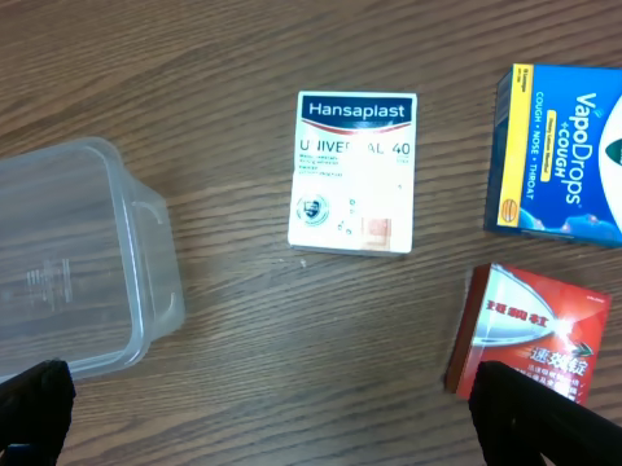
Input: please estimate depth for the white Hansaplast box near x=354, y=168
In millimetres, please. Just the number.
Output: 283
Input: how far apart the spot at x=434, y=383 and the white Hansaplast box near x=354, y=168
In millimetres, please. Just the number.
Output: 158
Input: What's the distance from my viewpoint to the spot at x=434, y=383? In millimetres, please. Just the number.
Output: 299
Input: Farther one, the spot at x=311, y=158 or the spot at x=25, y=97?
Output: spot at x=25, y=97
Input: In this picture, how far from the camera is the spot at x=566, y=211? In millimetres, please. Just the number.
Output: 282
